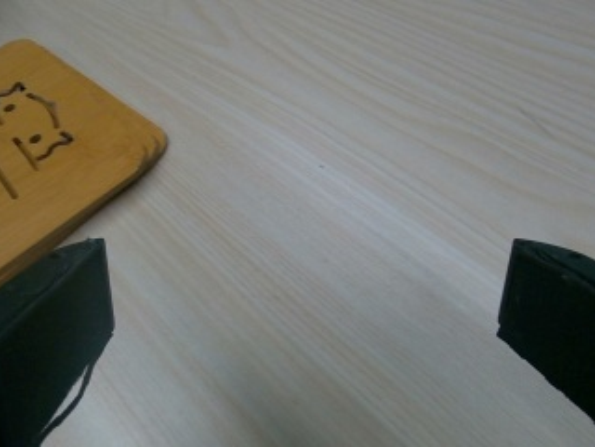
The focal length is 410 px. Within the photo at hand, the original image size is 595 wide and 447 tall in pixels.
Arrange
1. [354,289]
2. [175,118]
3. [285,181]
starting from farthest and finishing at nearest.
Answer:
[175,118] → [285,181] → [354,289]

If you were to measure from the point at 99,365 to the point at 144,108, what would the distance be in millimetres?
135

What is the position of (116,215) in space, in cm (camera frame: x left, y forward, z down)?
(8.4, 18.2, -0.4)

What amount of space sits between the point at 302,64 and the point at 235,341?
0.521 ft

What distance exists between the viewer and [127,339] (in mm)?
153

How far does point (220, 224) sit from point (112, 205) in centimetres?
5.4

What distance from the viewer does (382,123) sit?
207 millimetres

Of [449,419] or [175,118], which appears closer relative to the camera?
[449,419]

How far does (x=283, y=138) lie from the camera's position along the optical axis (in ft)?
0.67

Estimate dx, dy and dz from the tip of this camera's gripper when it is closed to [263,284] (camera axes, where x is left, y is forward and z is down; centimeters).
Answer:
(1.5, 5.3, 1.8)

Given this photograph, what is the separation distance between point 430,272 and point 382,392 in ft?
0.17

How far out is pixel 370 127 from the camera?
0.21 metres

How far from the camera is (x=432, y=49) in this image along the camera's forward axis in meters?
0.23

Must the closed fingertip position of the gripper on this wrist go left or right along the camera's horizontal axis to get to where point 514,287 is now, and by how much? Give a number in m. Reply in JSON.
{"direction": "right", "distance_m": 0.043}

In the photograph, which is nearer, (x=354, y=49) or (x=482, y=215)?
(x=482, y=215)

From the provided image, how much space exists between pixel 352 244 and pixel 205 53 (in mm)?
150

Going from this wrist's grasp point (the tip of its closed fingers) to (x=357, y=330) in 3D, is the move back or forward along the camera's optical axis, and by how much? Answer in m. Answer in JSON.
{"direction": "forward", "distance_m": 0.043}

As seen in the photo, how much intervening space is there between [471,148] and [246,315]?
13.2 cm

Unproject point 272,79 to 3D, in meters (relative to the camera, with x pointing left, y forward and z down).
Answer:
(0.014, 0.225, -0.081)

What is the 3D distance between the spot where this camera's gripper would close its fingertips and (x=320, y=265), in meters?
0.06

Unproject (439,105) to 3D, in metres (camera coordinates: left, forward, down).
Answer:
(-0.073, 0.213, -0.061)

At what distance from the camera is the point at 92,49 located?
24.3 centimetres

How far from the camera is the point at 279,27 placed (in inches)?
9.77

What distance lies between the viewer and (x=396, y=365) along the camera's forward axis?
14.9 cm

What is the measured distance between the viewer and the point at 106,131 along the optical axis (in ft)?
0.62

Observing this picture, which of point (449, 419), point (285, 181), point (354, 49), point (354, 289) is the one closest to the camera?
point (449, 419)
